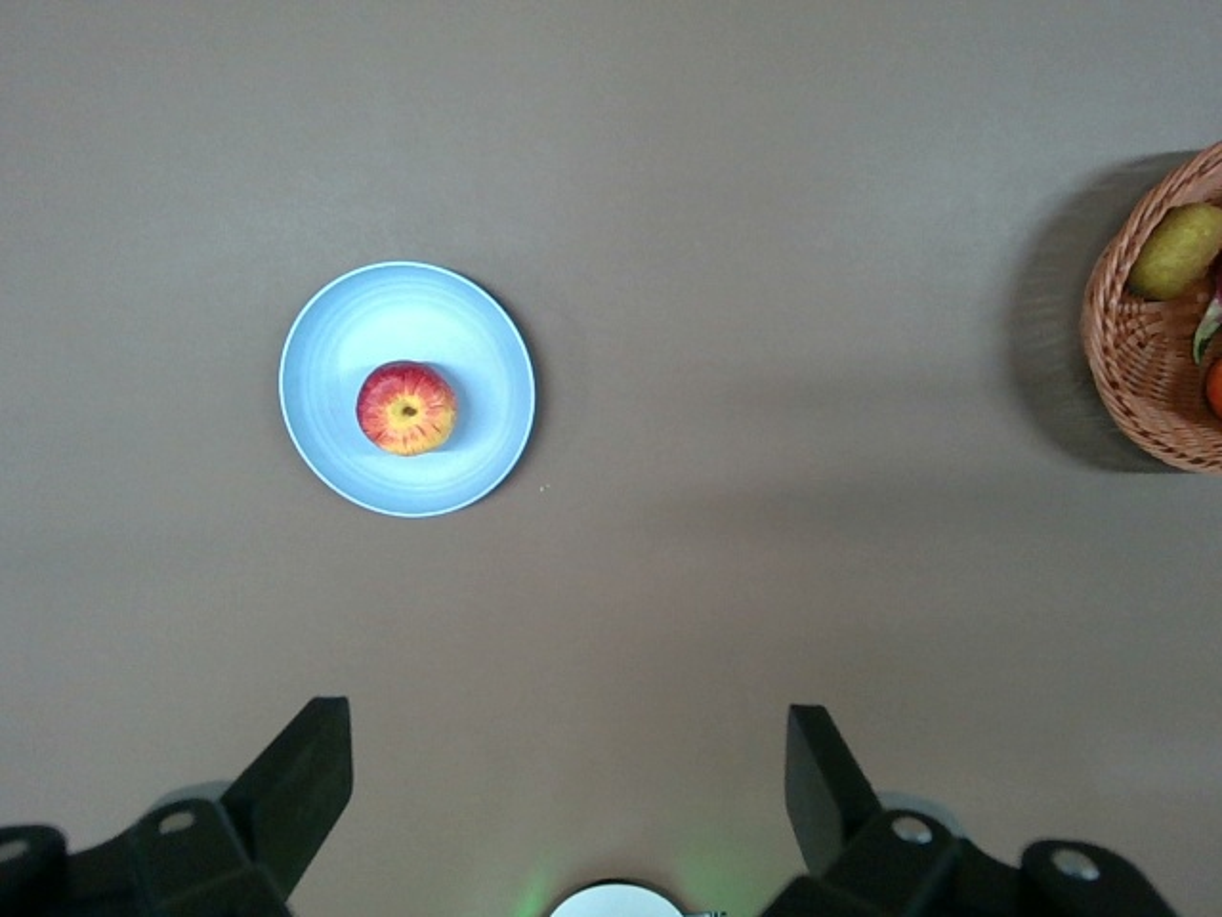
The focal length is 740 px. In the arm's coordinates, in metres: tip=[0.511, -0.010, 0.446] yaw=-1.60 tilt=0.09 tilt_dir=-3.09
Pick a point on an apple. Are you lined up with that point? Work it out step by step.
Apple: at (405, 405)
Where the gripper would land: (600, 445)
Error right in the image ≈ -0.139 m
Error up in the image ≈ 0.041 m
Image right, in the arm's axes = (cos(yaw), sin(yaw)) = (cos(-1.60), sin(-1.60)) = (-0.029, -1.000)
Image up, in the arm's axes = (-sin(yaw), cos(yaw)) = (1.000, -0.029)
Move = error right × image right + error up × image up = -0.139 × (-0.029, -1.000) + 0.041 × (1.000, -0.029) = (0.045, 0.138) m
New position = tip + move = (0.511, -0.010) + (0.045, 0.138) = (0.556, 0.128) m
Distance to move = √(0.045² + 0.138²) = 0.145 m
Lined up (within 0.02 m)? 0.145 ≥ 0.02, so no
